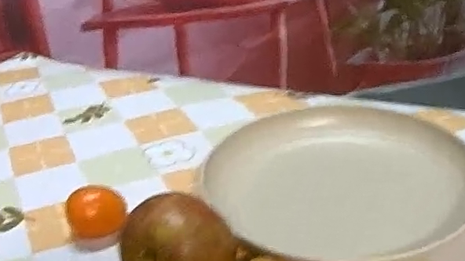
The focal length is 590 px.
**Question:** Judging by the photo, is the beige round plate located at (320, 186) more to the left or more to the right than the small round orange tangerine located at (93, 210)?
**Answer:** Right

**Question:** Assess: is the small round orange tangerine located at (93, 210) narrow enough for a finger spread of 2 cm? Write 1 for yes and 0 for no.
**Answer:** 0

